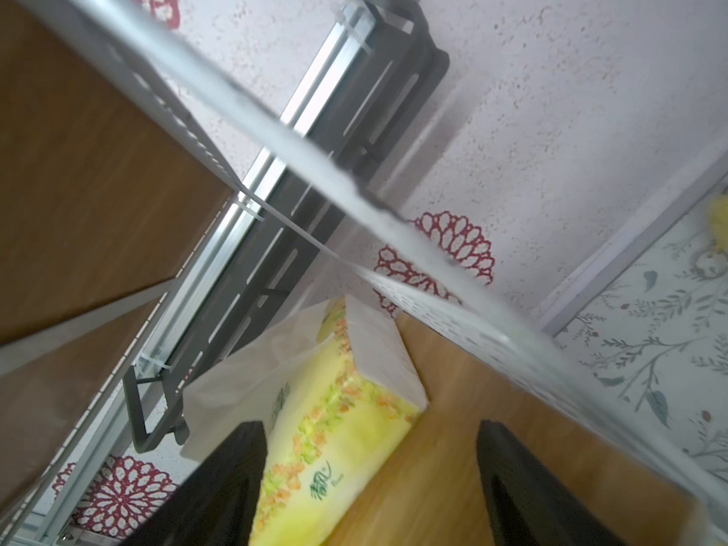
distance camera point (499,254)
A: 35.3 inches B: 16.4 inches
B: 16.4 inches
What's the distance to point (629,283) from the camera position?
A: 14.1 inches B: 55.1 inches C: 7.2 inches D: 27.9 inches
A: 14.1 inches
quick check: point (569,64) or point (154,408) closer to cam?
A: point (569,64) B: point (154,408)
A: point (569,64)
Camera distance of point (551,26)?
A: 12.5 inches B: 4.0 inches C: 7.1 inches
A: 12.5 inches
